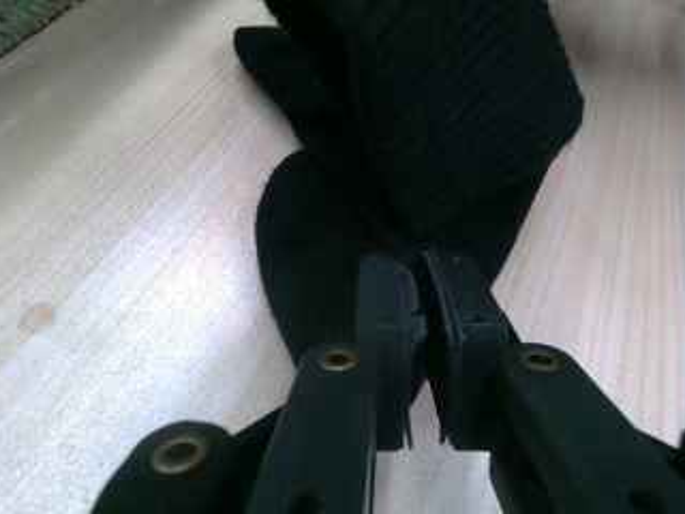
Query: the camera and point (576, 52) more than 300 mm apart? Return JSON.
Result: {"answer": false}
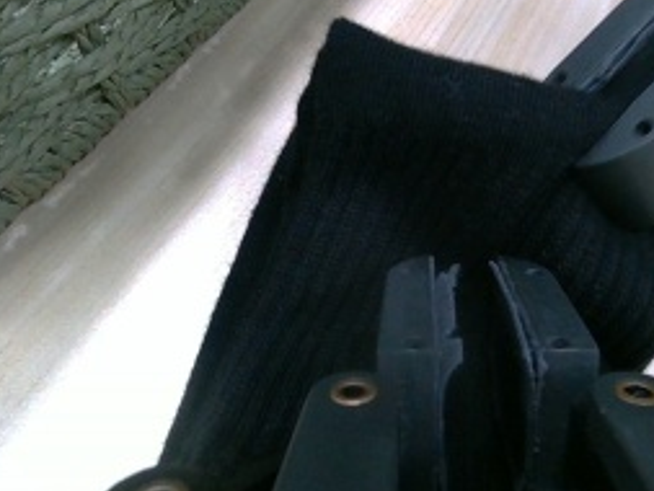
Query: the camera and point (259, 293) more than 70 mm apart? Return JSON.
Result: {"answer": true}
